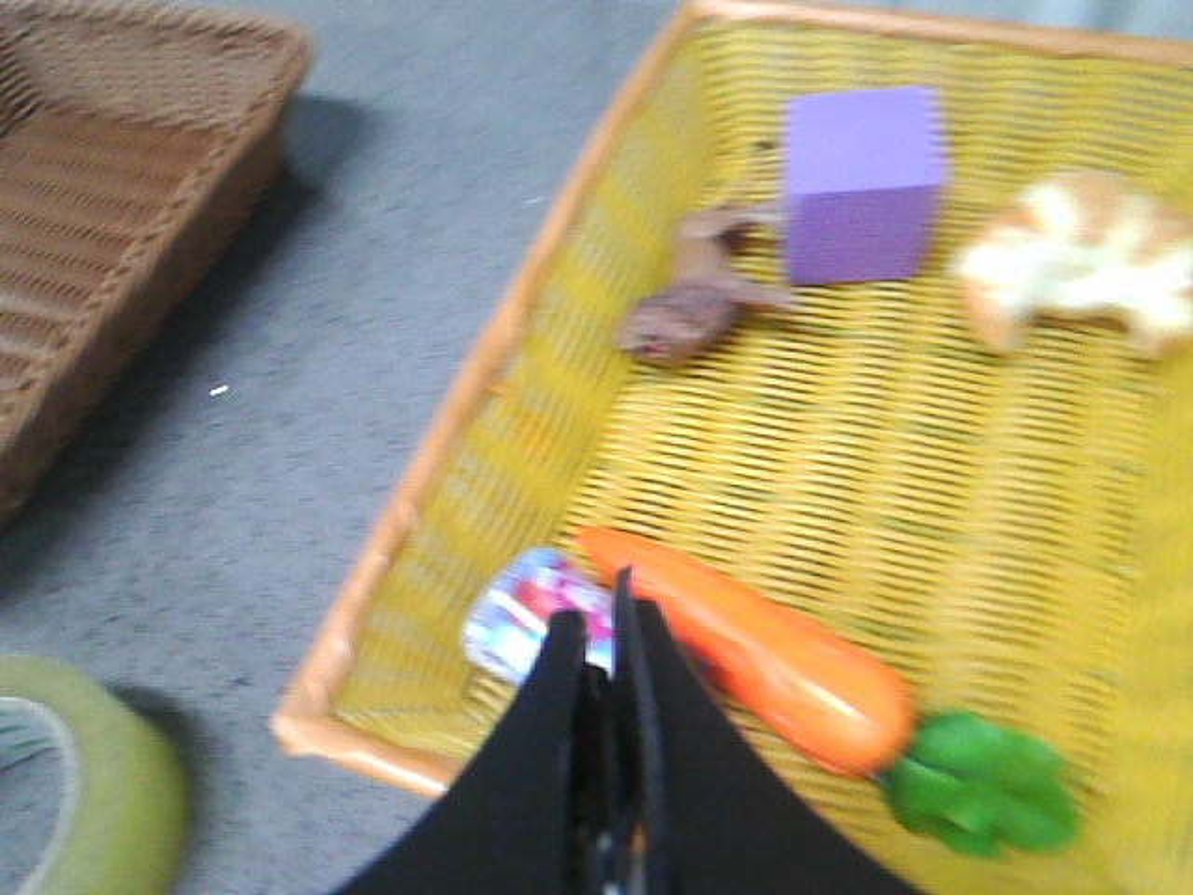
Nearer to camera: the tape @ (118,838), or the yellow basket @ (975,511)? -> the tape
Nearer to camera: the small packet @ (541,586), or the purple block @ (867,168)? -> the small packet
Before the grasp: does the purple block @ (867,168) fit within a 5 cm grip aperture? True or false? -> false
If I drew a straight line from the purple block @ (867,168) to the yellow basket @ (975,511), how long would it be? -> 14.7 cm
